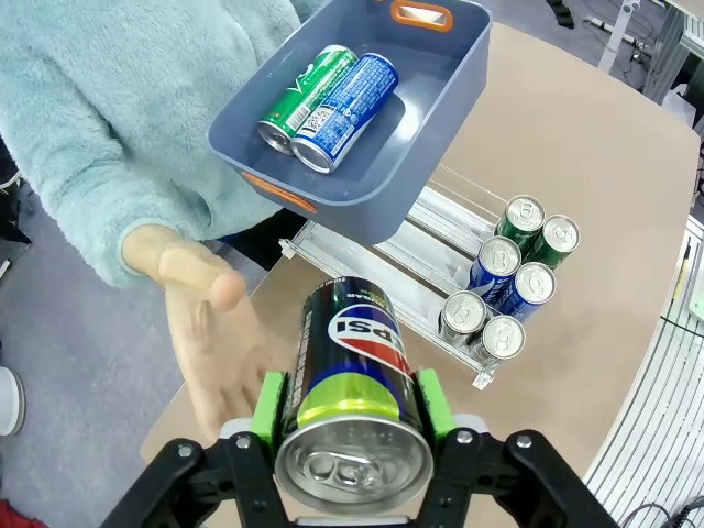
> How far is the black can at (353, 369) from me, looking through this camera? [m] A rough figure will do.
0.12 metres.
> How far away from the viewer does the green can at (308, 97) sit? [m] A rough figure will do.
0.38 metres.
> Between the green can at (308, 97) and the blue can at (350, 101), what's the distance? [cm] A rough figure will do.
5 centimetres.
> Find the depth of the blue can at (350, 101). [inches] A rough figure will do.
15 inches.
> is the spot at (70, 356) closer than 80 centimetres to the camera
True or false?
False.
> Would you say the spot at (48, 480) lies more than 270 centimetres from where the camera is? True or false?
False.
